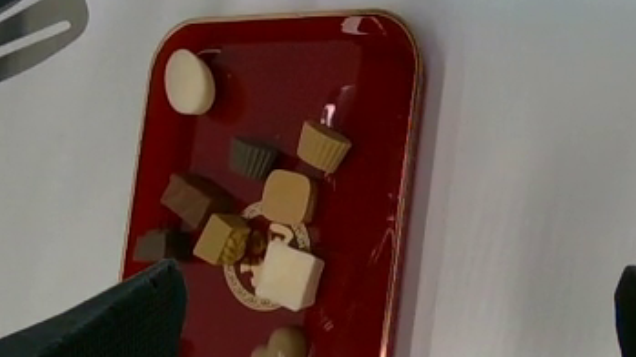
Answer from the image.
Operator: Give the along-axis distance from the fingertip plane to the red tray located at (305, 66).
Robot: approx. 0.20 m
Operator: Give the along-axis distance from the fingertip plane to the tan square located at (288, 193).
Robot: approx. 0.14 m
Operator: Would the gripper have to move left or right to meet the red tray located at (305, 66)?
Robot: left
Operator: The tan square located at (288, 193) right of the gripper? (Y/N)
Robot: N
